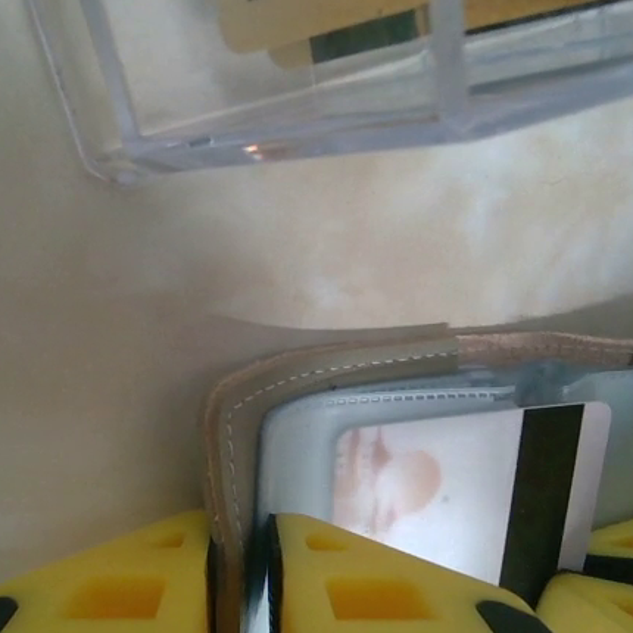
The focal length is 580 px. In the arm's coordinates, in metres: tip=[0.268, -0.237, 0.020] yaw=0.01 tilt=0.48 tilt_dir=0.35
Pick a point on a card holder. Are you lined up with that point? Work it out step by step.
Card holder: at (289, 429)
Going straight down, the gripper lands at: (247, 540)
Error right in the picture ≈ 0.009 m
Error up in the picture ≈ 0.017 m
Picture right, in the arm's axes = (cos(yaw), sin(yaw)) = (cos(0.01), sin(0.01)) = (1.000, 0.010)
Picture up, in the arm's axes = (-sin(yaw), cos(yaw)) = (-0.010, 1.000)
Move = error right · picture right + error up · picture up = 0.009 · (1.000, 0.010) + 0.017 · (-0.010, 1.000) = (0.009, 0.017) m
New position = tip + move = (0.268, -0.237) + (0.009, 0.017) = (0.277, -0.220) m
Distance to move = √(0.009² + 0.017²) = 0.019 m
Lined up (within 0.02 m)? 0.019 < 0.02, so yes
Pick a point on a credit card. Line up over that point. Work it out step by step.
Credit card: at (429, 479)
Going straight down, the gripper lands at: (247, 540)
Error right in the picture ≈ 0.037 m
Error up in the picture ≈ 0.003 m
Picture right, in the arm's axes = (cos(yaw), sin(yaw)) = (cos(0.01), sin(0.01)) = (1.000, 0.010)
Picture up, in the arm's axes = (-sin(yaw), cos(yaw)) = (-0.010, 1.000)
Move = error right · picture right + error up · picture up = 0.037 · (1.000, 0.010) + 0.003 · (-0.010, 1.000) = (0.037, 0.003) m
New position = tip + move = (0.268, -0.237) + (0.037, 0.003) = (0.305, -0.234) m
Distance to move = √(0.037² + 0.003²) = 0.037 m
Already lined up (within 0.02 m)? 0.037 ≥ 0.02, so no
